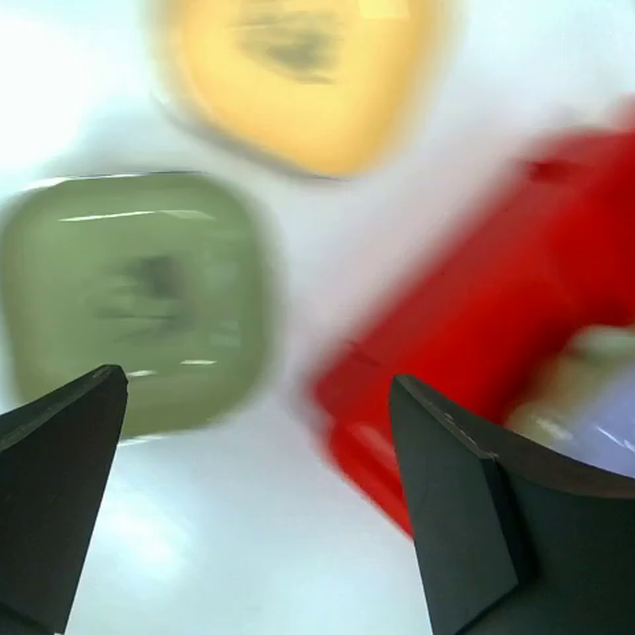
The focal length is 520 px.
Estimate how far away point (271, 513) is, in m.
0.37
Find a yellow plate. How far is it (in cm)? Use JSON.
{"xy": [308, 80], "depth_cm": 28.4}
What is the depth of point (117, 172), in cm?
26.9
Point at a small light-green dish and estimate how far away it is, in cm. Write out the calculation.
Pixel: (138, 274)
Edges: (3, 314), (270, 297)
Apparent size = √((270 - 3)² + (314 - 297)²) = 268 px
True size ≈ 14.5 cm
Depth = focal length × true size / apparent size = 520 × 14.5 / 268 = 28.1 cm
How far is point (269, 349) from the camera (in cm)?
31.2
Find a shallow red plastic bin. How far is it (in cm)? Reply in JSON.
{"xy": [547, 263], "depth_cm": 37.5}
